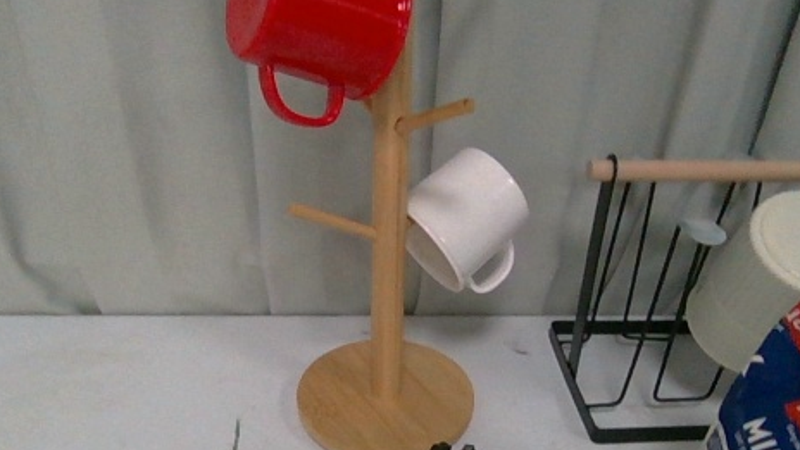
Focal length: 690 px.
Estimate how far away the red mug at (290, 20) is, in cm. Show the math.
Actual size: about 8.6 cm
Edges: (228, 1), (399, 54)
Size in pixels = sqrt((399 - 228)^2 + (54 - 1)^2) = 179 px
Depth = focal length * actual size / size in pixels = 690 * 8.6 / 179 = 33.2 cm
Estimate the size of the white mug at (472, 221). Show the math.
Actual size: about 8.5 cm
Edges: (421, 266), (516, 184)
Size in pixels = sqrt((516 - 421)^2 + (266 - 184)^2) = 125 px
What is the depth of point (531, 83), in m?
0.454
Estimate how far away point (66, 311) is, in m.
0.588
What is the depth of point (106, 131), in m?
0.465
